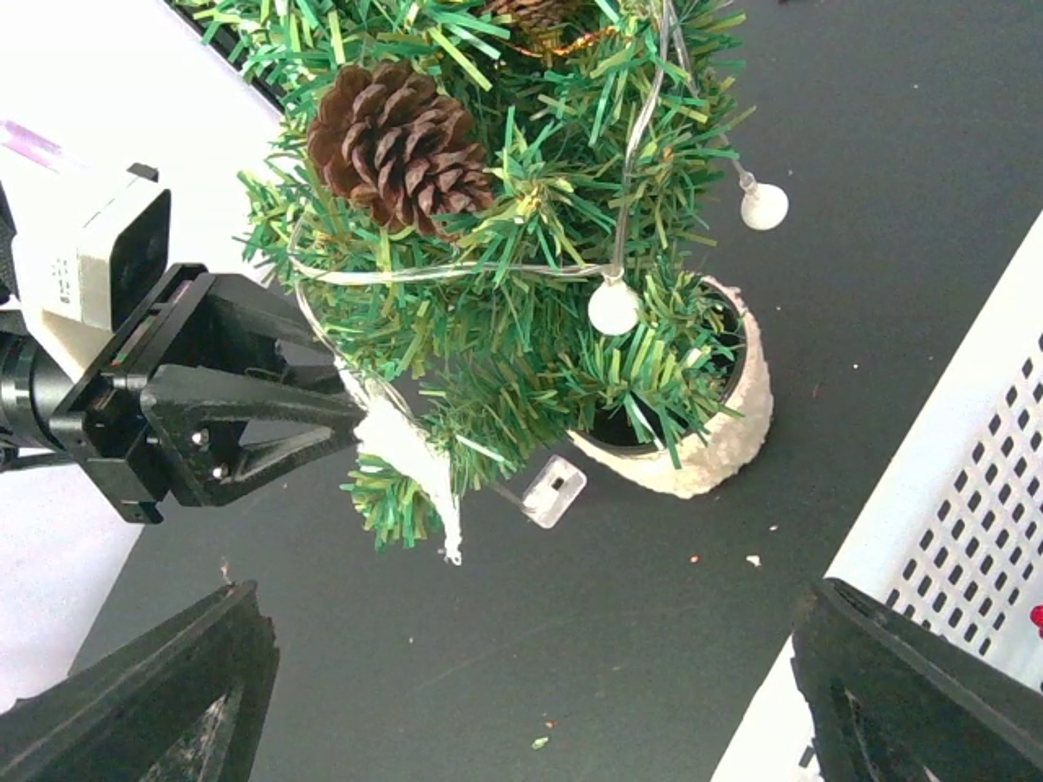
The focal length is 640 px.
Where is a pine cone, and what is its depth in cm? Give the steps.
Pixel: (398, 144)
Opposite edges: (325, 96), (488, 207)
Apparent span = sqrt((488 - 325)^2 + (207 - 96)^2) = 197 px
Actual span ≈ 4.5 cm
Depth = focal length * actual span / apparent span = 640 * 4.5 / 197 = 14.6 cm
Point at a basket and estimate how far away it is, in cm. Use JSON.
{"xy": [962, 554], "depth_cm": 20.1}
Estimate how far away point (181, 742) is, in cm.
8.0
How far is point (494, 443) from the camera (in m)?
0.206
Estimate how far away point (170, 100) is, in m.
0.714
